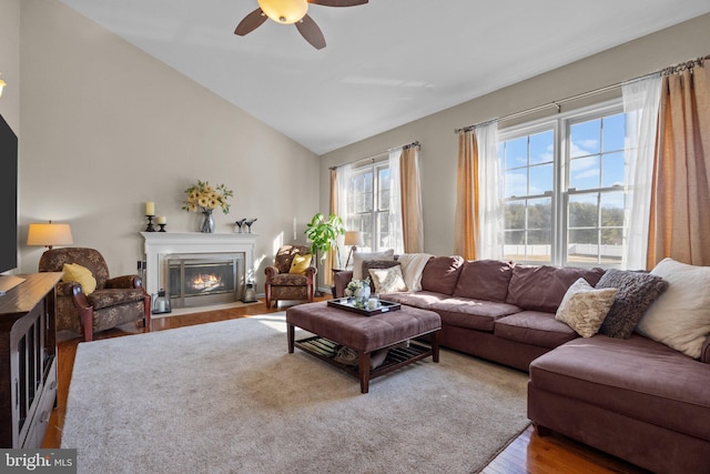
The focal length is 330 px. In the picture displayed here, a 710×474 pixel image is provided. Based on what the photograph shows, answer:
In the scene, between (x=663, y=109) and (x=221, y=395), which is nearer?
(x=221, y=395)

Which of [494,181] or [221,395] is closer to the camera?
[221,395]

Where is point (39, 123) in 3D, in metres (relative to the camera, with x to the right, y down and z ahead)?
(-3.93, -1.41, 4.12)

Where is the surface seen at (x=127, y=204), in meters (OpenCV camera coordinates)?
(-3.28, -0.46, 4.76)

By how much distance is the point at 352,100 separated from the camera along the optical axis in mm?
4770

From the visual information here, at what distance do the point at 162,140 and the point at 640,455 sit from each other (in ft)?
19.8

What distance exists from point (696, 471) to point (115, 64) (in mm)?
6688

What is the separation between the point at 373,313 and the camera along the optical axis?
9.17 ft

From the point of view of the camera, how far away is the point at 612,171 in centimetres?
315

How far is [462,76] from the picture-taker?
12.6 feet

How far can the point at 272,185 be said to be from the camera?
6.20m

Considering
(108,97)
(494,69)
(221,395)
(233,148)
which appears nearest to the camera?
(221,395)

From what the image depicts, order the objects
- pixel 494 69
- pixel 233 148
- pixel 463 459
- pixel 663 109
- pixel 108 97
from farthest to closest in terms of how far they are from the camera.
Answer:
pixel 233 148 → pixel 108 97 → pixel 494 69 → pixel 663 109 → pixel 463 459

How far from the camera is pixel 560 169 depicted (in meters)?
3.47

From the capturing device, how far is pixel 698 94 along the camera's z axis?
2.56m

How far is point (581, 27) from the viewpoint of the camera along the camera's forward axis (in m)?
2.91

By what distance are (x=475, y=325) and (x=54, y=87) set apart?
5724 millimetres

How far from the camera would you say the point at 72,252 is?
407 cm

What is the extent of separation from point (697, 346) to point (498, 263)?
181 centimetres

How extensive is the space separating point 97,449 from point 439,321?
7.89 feet

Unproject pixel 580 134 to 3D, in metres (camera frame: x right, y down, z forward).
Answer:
(2.28, -1.03, 3.35)

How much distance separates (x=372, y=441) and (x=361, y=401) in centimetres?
44

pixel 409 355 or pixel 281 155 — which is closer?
pixel 409 355
